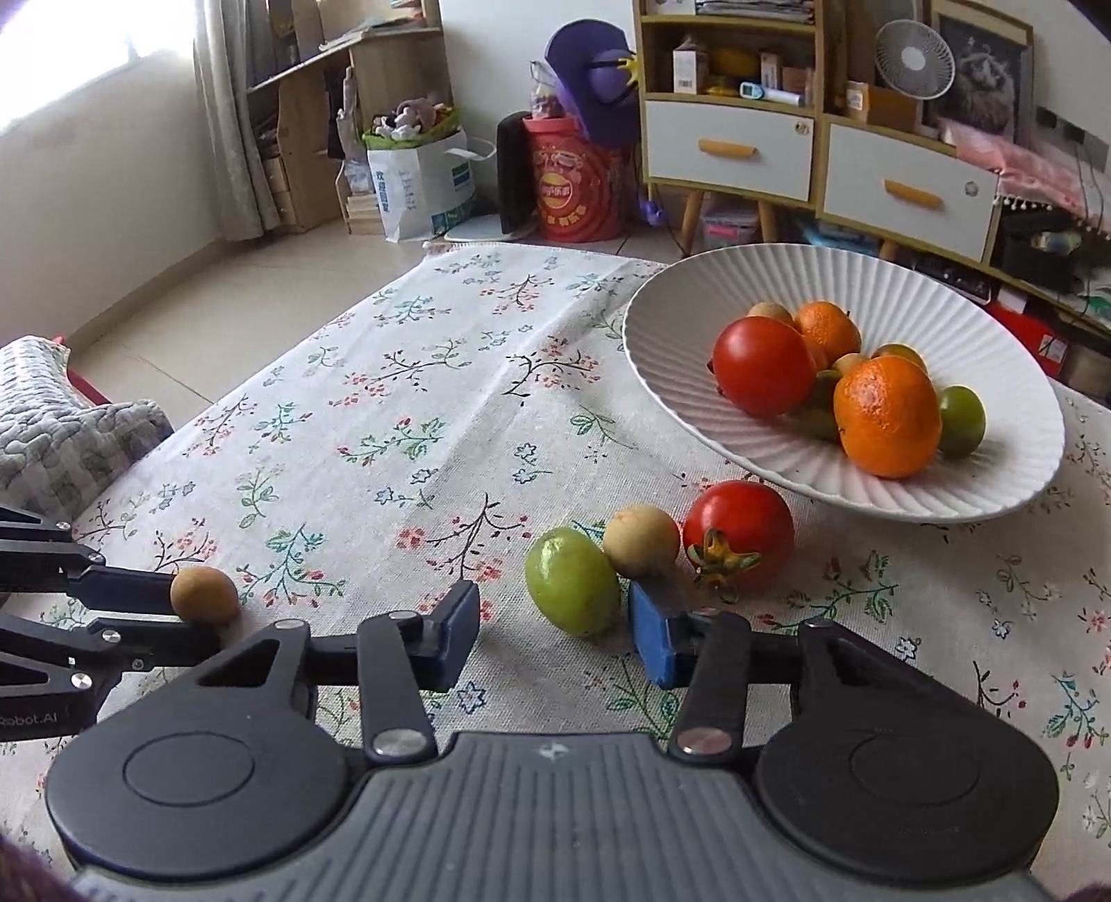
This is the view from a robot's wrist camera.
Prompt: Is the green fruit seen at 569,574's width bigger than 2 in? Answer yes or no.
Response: no

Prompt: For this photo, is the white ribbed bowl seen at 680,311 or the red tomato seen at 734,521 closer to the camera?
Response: the red tomato

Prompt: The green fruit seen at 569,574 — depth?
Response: 0.14 m

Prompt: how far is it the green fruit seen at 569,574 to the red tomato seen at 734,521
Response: 0.05 m

